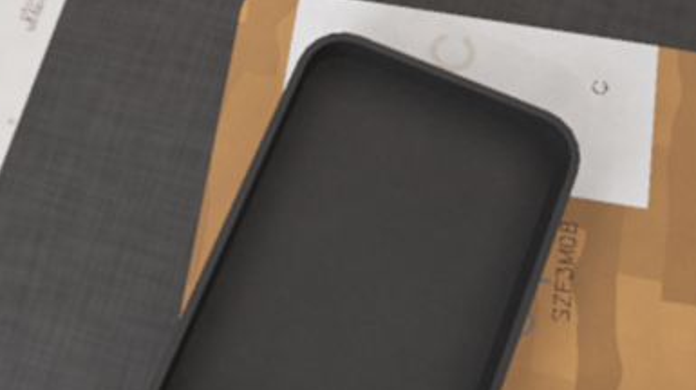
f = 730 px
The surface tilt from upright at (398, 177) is 90°.
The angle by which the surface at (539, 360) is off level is 0°.
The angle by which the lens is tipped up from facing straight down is 9°.
